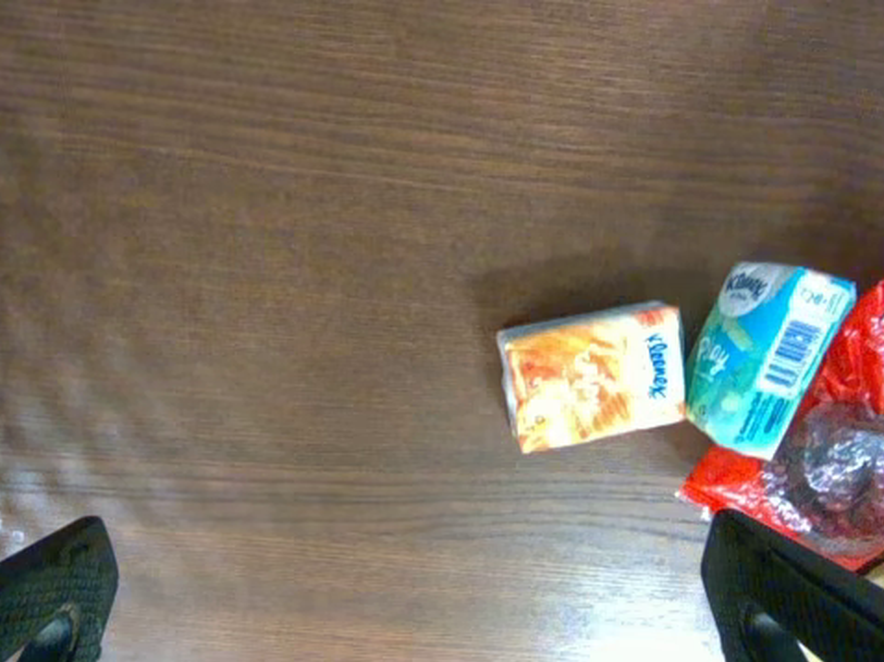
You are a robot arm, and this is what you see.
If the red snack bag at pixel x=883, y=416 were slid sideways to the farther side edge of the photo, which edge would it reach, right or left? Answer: Left.
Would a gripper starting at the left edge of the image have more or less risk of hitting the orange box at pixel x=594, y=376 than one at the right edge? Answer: Less.
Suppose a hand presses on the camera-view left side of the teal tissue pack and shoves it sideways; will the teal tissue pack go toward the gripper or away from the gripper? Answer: Away from the gripper.
